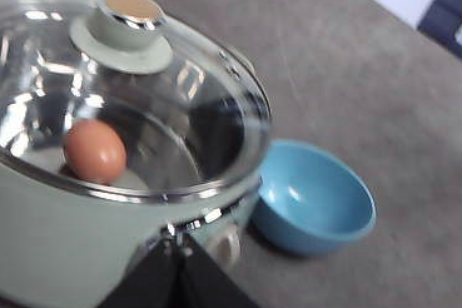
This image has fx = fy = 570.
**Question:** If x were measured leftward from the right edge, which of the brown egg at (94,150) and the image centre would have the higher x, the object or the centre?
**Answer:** the object

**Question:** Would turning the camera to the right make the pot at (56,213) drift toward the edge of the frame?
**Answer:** yes

